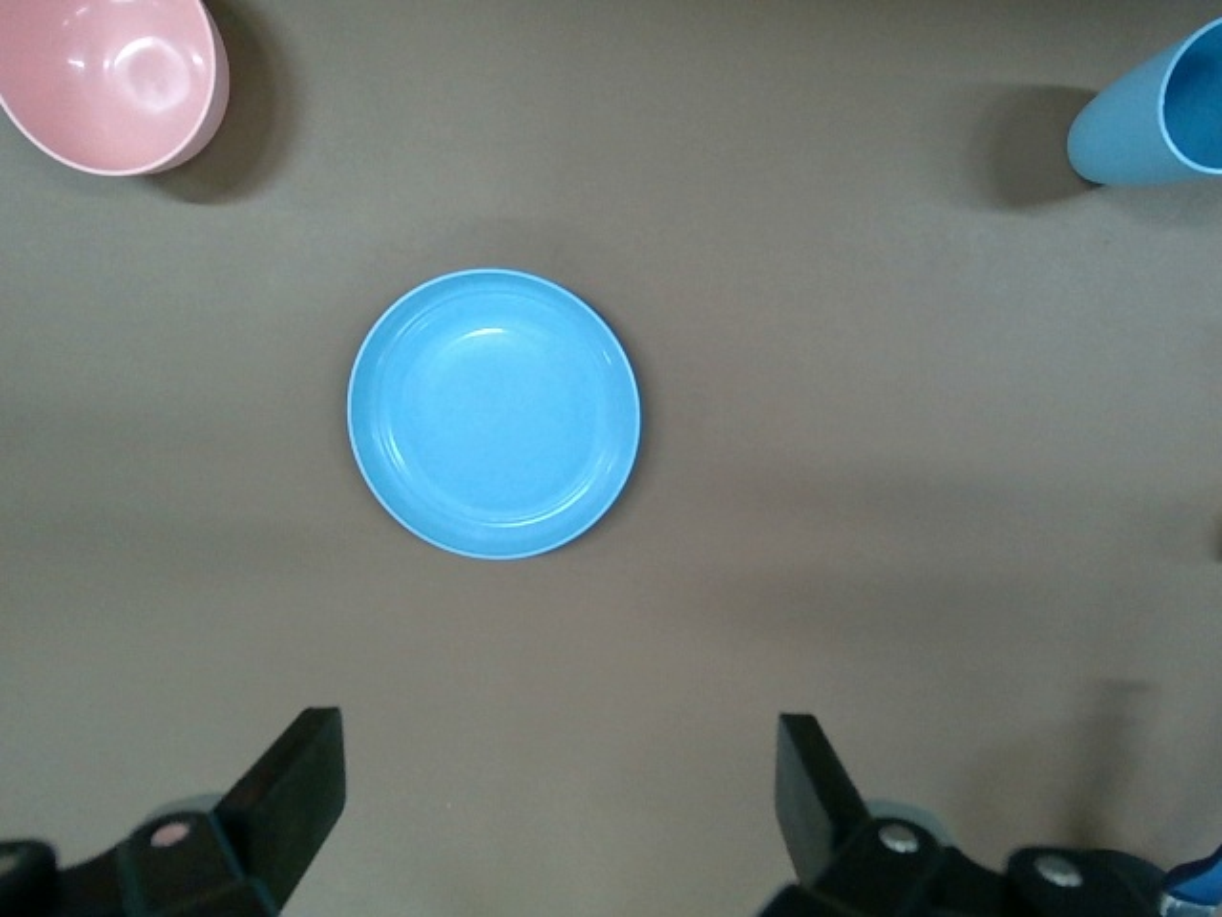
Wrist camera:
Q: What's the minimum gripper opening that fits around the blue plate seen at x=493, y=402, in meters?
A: Looks like 0.200 m.
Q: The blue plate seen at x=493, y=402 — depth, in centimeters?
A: The blue plate seen at x=493, y=402 sits about 51.6 cm away.
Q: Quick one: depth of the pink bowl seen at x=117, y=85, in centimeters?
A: 47.2 cm from the camera.
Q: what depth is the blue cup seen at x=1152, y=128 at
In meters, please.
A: 0.400 m from the camera.
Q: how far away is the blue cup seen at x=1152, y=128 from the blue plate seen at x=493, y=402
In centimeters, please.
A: It comes to 42.0 cm.
